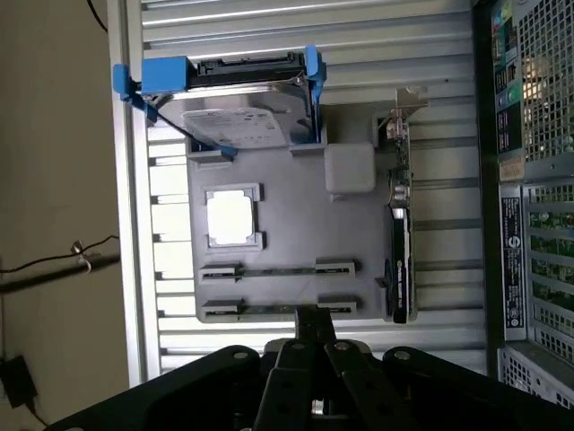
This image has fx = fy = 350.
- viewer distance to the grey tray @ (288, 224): 342 mm.
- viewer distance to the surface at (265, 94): 204 mm.
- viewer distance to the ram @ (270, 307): 343 mm.
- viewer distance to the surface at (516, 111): 286 mm.
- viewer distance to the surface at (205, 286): 352 mm.
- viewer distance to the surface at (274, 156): 342 mm.
